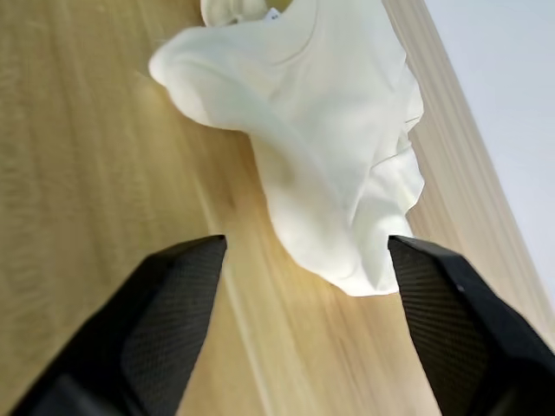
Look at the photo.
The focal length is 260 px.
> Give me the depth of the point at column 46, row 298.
The camera is 8.6 centimetres from the point at column 46, row 298.
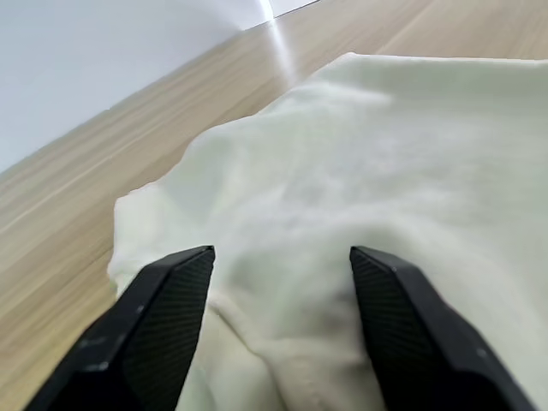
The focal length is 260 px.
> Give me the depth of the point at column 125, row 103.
The camera is 46.1 centimetres from the point at column 125, row 103.
